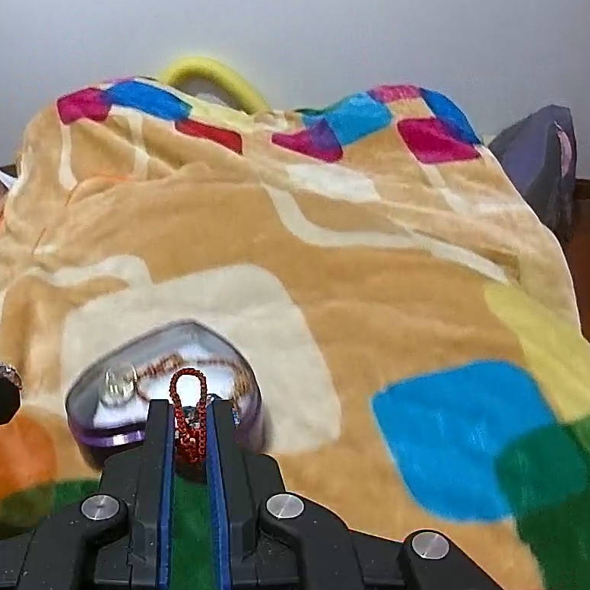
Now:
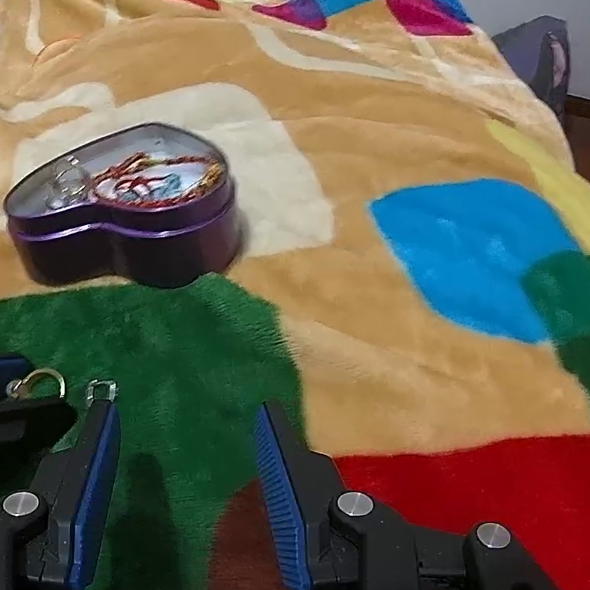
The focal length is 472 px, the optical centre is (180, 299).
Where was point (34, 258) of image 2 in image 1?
[91, 451]
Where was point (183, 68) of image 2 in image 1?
[212, 246]
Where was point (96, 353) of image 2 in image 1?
hidden
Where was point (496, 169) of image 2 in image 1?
[488, 348]
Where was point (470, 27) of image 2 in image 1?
[478, 149]
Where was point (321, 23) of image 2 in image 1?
[338, 154]
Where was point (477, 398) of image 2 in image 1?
hidden
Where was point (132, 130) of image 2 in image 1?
[171, 328]
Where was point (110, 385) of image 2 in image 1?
hidden
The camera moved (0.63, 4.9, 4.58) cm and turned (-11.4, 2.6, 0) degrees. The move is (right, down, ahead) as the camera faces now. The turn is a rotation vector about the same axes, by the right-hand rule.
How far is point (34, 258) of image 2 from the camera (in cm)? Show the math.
Match in image 1: (91, 451)
Lens distortion: too large to triangulate
Depth by eye ≈ 19.0 cm
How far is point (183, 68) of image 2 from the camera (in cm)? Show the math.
Match in image 1: (212, 246)
Lens distortion: too large to triangulate
Depth by eye ≈ 29.9 cm
